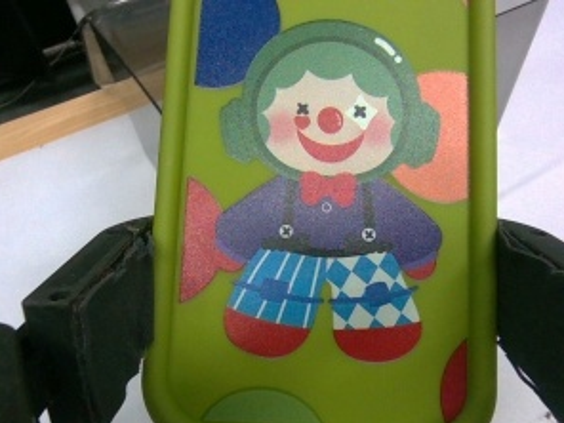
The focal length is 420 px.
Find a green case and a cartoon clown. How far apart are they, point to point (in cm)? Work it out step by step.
Green case: at (322, 349), depth ≈ 8.3 cm
Cartoon clown: at (328, 117), depth ≈ 8.7 cm
Offset in the image plane ≈ 4.8 cm
Depth offset = 8.7 − 8.3 = 0.4 cm
Total distance = √(offset in the image plane² + depth offset²) = √(4.8² + 0.4²) = 4.8 cm
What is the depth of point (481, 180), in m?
0.085
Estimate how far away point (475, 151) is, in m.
0.085
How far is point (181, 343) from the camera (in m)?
0.084
